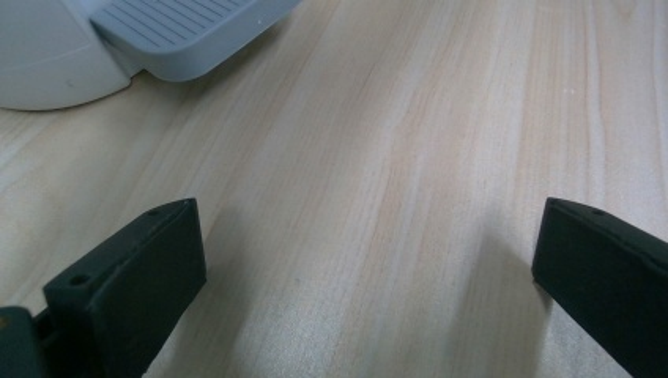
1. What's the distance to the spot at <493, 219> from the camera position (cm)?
Looks like 10.3 cm.
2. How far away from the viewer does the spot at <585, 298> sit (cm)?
Roughly 6.8 cm.
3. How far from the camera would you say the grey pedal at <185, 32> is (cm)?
About 9.3 cm.
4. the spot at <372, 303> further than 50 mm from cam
Yes.
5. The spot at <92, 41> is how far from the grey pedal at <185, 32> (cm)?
Close to 3.3 cm.
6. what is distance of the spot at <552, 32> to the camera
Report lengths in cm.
Roughly 14.2 cm from the viewpoint.
